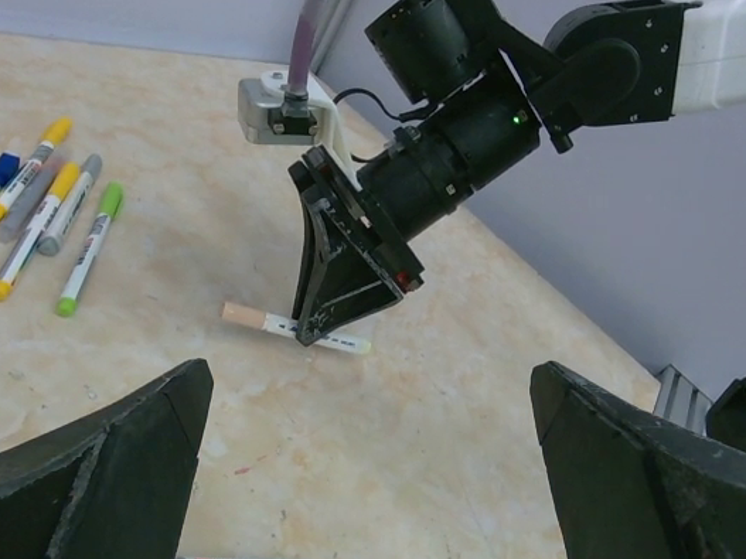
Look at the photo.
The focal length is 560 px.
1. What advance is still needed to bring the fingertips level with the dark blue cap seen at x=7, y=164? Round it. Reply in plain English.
Moving straight along its axis, the tool tip reaches the level of the dark blue cap seen at x=7, y=164 after 24 cm.
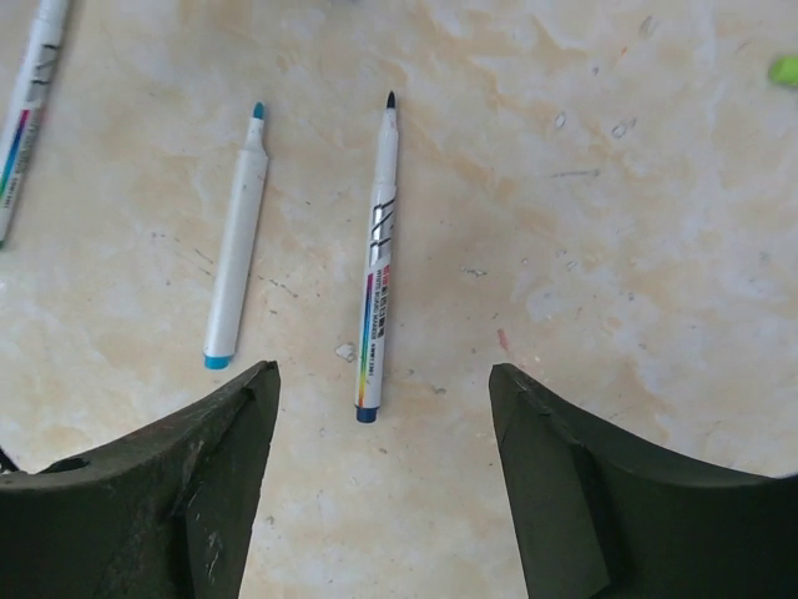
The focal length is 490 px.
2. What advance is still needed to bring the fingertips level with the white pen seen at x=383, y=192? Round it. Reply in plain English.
Moving straight along its axis, the tool tip reaches the level of the white pen seen at x=383, y=192 after 8 cm.
